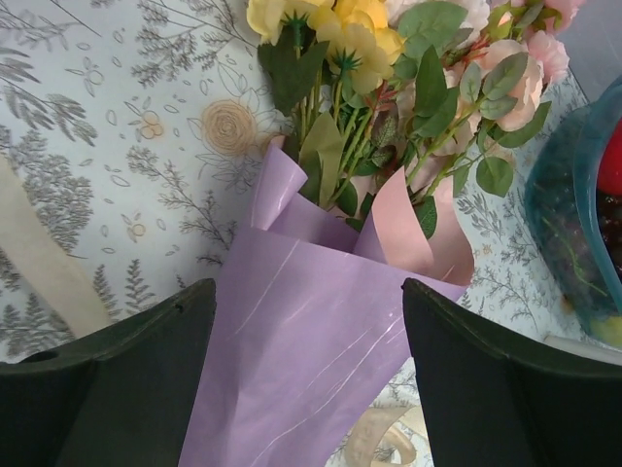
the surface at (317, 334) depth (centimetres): 21.5
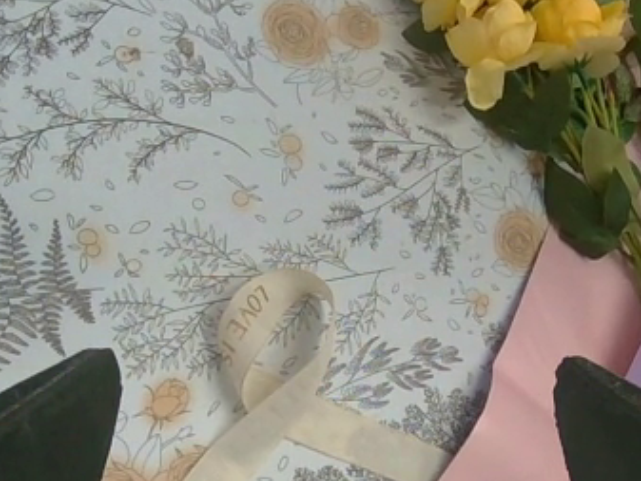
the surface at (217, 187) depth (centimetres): 37.9
